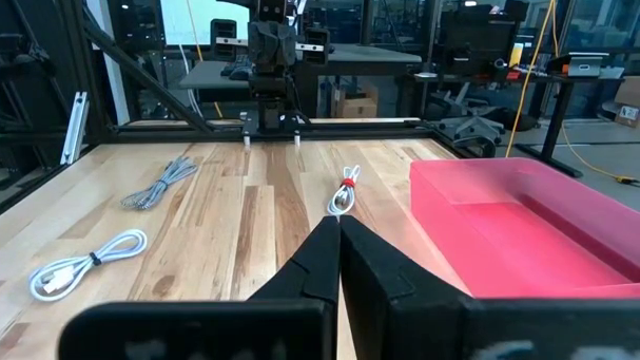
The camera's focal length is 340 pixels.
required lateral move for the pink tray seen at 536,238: Right.
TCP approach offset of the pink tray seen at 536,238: 0.270 m.
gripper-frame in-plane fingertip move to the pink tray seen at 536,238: Right: 0.272 m / down: 0.170 m.
